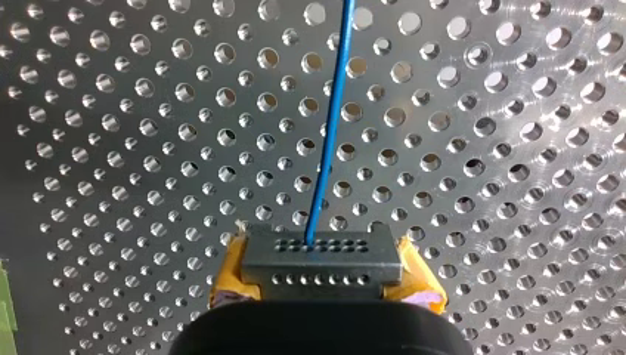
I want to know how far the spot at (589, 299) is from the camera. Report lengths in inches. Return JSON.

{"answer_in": 9.2}

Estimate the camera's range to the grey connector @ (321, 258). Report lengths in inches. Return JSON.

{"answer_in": 4.5}

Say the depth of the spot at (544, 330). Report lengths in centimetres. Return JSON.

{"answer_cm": 24.6}

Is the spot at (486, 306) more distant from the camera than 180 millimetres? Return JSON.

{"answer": true}

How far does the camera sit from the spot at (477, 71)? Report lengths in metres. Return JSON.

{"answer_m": 0.191}

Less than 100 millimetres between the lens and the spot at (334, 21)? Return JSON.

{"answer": false}

